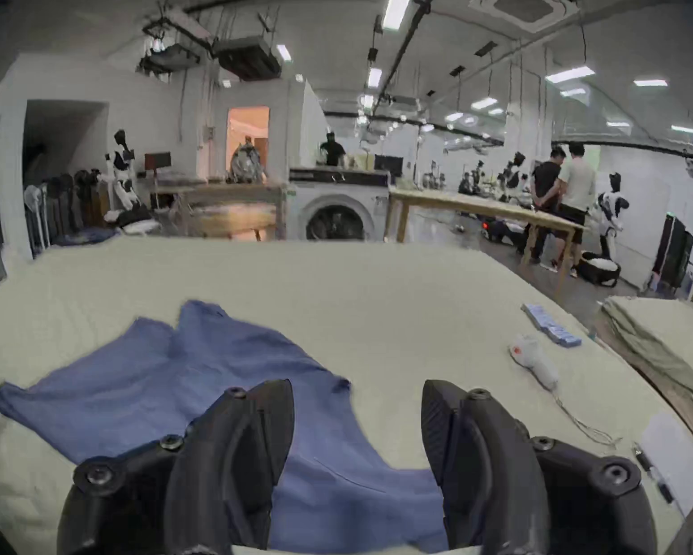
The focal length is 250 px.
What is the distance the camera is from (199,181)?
1579 millimetres

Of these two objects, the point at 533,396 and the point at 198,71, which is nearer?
the point at 533,396

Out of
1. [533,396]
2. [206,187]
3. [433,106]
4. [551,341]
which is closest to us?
[533,396]

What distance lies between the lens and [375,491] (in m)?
0.197

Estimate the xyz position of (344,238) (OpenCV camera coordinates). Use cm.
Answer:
(-1.5, -24.7, 160.7)

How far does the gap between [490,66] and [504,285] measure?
738.2 centimetres

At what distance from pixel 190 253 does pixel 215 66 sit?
668.5cm

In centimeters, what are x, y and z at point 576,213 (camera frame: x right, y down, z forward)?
(286.6, -78.2, 224.4)

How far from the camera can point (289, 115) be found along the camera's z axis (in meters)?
5.242

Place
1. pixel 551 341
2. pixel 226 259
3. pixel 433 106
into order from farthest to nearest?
pixel 433 106, pixel 226 259, pixel 551 341

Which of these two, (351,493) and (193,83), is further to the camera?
(193,83)

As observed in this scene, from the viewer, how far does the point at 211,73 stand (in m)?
4.249

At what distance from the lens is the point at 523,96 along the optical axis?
4113 millimetres

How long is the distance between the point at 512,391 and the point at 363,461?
26.0 cm

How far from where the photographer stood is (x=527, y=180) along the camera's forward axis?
3.098 meters

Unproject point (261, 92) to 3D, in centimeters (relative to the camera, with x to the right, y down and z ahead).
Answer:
(-213.2, -449.0, 492.2)

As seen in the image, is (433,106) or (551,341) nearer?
(551,341)

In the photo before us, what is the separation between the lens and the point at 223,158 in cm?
553.3

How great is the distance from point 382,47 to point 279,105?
12.935ft

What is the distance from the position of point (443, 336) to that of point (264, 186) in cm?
137.4

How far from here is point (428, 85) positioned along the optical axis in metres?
6.600

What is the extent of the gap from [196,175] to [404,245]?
19.389 feet

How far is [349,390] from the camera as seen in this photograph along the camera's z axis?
321mm
